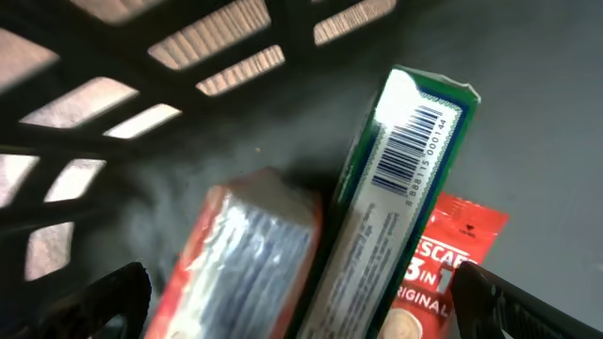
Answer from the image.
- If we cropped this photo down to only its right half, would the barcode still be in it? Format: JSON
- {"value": "yes"}
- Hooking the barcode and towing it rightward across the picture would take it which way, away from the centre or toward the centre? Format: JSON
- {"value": "away from the centre"}
